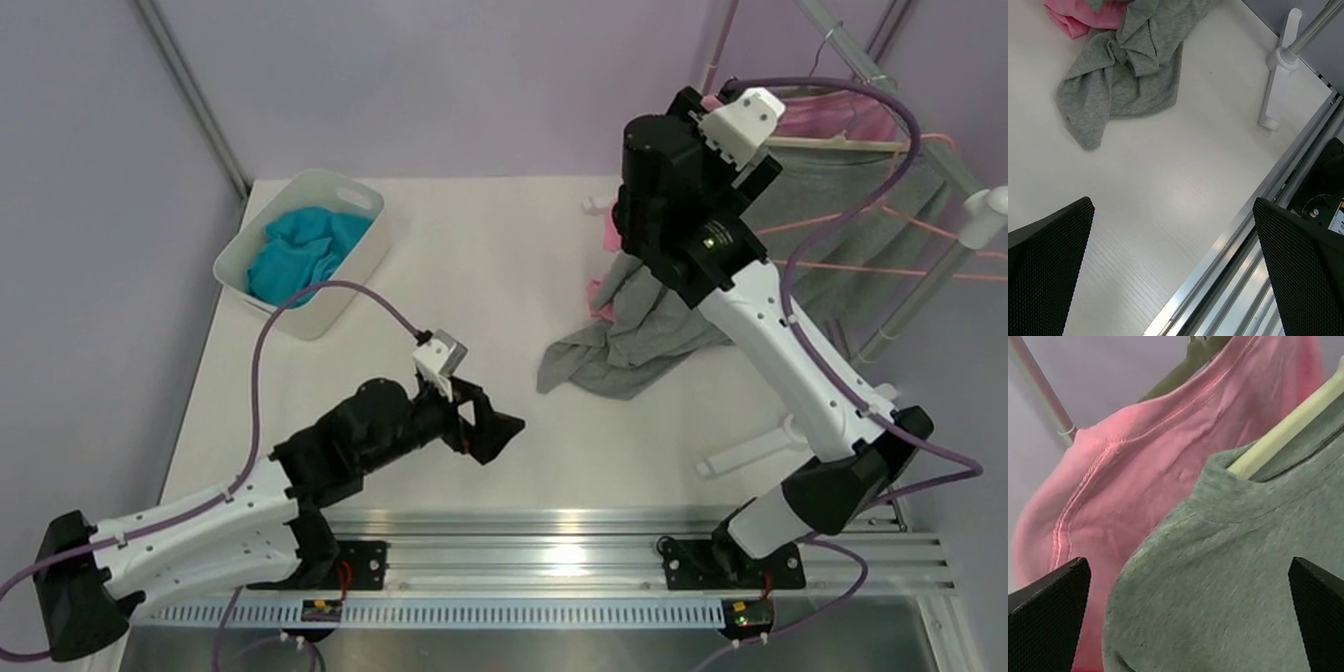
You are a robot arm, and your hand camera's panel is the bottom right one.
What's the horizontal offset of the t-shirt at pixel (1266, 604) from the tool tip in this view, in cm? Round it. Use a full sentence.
The horizontal offset in the image from the tool tip to the t-shirt at pixel (1266, 604) is 5 centimetres to the right.
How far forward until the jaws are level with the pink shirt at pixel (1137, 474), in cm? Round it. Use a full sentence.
Looking down the gripper's axis, the fingertips are behind the pink shirt at pixel (1137, 474) by 8 centimetres.
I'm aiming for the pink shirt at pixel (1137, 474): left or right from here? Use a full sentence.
The lateral correction needed for the pink shirt at pixel (1137, 474) is to the left.
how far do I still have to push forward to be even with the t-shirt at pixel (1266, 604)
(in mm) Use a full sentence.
To be level with the t-shirt at pixel (1266, 604), the gripper must still advance 24 millimetres.
